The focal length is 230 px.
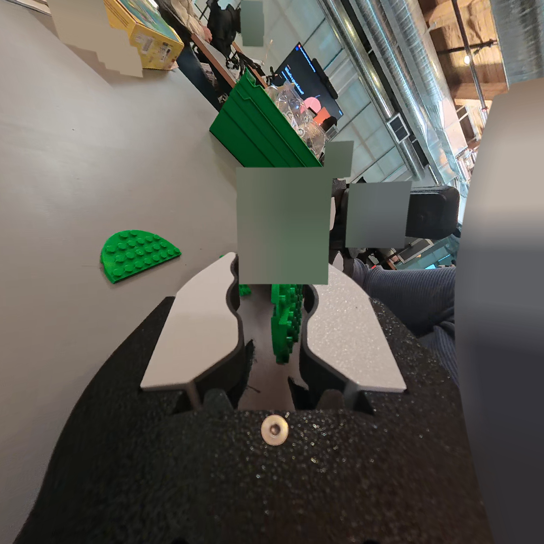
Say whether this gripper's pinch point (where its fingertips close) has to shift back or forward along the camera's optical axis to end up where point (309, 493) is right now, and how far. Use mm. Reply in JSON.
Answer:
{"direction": "back", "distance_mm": 103}

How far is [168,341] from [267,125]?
1.659 ft

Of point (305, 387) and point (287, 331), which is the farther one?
point (305, 387)

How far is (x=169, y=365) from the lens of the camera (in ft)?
0.219

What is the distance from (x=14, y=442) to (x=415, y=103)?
20.437 ft

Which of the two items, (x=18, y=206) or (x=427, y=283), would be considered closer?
(x=18, y=206)

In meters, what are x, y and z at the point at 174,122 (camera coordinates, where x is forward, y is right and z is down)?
(0.362, -0.155, -0.237)

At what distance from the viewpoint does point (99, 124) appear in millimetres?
215

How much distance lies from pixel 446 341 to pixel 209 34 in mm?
2656

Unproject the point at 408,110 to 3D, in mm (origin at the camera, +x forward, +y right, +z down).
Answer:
(4698, 2814, -3333)

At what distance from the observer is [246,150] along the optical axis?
0.493 meters

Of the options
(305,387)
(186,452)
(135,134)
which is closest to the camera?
(186,452)

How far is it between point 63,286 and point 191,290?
77 mm

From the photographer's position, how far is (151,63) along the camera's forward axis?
405 mm

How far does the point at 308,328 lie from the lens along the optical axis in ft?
0.260

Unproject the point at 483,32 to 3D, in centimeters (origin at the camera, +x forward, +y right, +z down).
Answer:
(314.4, 291.3, -329.9)

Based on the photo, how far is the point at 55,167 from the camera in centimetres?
15.4

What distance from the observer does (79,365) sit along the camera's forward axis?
0.341 feet

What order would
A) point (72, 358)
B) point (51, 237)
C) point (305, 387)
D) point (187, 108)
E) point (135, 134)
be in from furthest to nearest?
point (187, 108), point (135, 134), point (305, 387), point (51, 237), point (72, 358)

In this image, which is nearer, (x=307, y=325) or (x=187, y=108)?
(x=307, y=325)

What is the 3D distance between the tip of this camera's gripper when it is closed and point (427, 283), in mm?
330

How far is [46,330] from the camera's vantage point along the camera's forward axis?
0.337ft

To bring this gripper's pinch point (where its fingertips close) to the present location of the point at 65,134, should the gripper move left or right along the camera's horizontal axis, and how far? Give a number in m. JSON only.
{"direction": "left", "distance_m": 0.160}

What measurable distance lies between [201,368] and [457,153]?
6231 millimetres

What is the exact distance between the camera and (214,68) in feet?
4.738

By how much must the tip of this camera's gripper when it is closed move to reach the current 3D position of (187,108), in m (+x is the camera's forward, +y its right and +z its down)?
(0.310, -0.167, -0.315)

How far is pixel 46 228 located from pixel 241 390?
0.155 m
